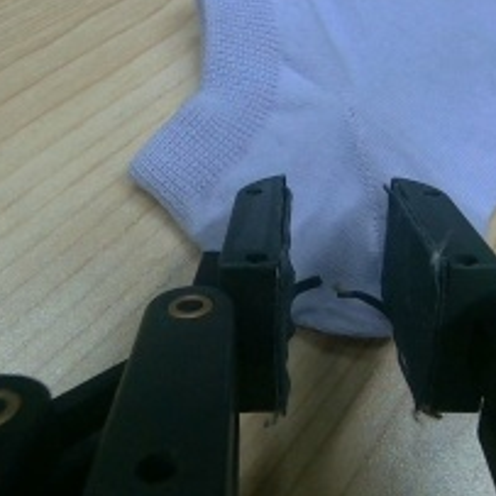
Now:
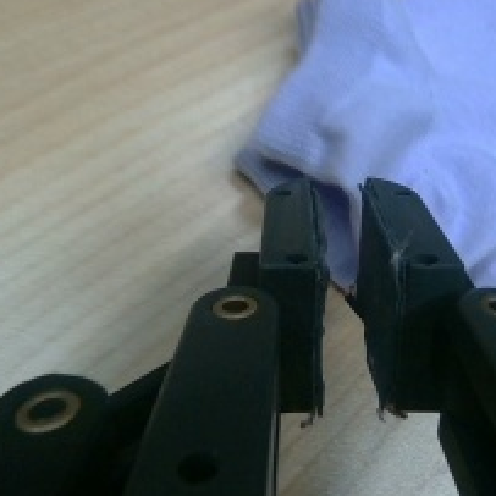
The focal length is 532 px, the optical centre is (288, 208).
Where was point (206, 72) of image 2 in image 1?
[79, 94]
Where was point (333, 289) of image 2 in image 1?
hidden
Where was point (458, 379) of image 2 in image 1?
on the gripper
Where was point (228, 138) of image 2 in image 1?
[108, 171]
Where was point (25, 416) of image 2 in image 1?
on the gripper
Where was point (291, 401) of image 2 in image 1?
on the gripper
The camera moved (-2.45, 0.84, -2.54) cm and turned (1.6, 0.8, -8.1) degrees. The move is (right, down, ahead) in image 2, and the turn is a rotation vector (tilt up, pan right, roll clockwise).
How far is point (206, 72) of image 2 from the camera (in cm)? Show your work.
Same point in image 1: (79, 94)
Lens distortion: small
Without the rotation = (79, 94) rotated by (-1.6, -0.8, 8.1) degrees = (89, 80)
Parallax in x = 89 − 206 = -117 px
Pixels from centre = 89 − 288 = -199 px
Depth = (focal length × move right − pixels from centre × move ahead) / parallax = (532 × (-2.45) − (-199) × (-2.54)) / (-117) = (-1303.4 − 505.46) / (-117) = -1808.86 / (-117) = 15.5 cm
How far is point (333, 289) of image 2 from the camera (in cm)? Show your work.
Same point in image 1: hidden, so can't triangulate
Depth ≈ 11.4 cm
